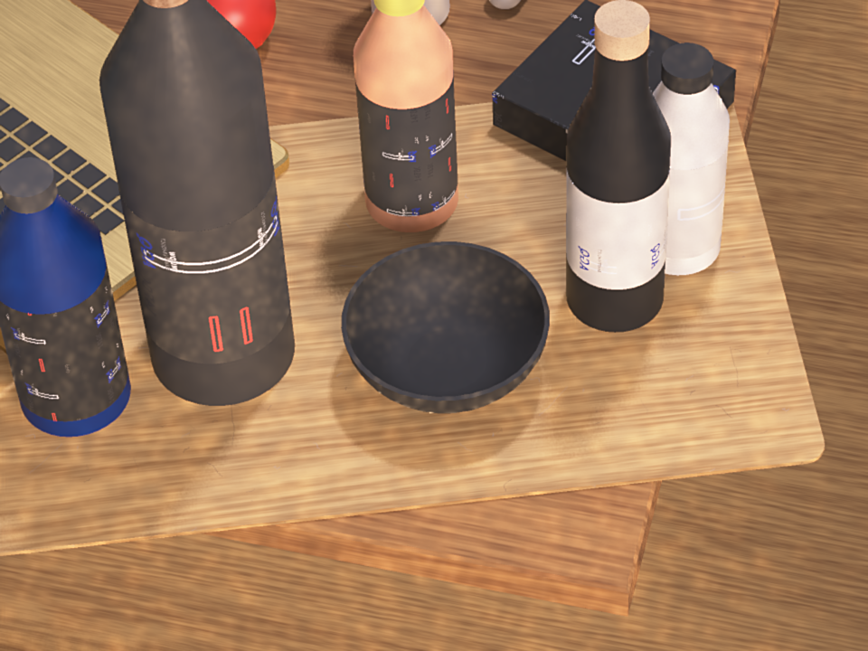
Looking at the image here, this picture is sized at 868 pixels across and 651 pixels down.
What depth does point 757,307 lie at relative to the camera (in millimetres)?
1584

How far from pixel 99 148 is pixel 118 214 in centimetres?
6.1

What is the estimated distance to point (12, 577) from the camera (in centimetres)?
244.1

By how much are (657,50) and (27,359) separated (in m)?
0.471

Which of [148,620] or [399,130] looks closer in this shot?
[399,130]

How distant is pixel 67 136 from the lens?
5.521ft

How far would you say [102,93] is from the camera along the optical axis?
4.566 ft

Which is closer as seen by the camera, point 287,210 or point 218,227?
point 218,227

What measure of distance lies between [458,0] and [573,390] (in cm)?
35.2

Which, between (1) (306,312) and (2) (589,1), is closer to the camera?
(1) (306,312)

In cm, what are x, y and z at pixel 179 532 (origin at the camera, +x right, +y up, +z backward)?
(-14.6, -11.9, -149.1)

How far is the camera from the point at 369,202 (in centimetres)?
163.6

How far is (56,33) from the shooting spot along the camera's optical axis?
5.730 feet

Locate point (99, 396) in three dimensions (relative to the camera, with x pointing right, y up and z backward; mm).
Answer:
(-196, -42, -1520)

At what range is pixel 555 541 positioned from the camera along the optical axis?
1481mm

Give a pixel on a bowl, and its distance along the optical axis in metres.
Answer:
(446, 325), 1.578 metres

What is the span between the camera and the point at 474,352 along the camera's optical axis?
1.564m

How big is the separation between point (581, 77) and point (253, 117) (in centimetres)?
34.1
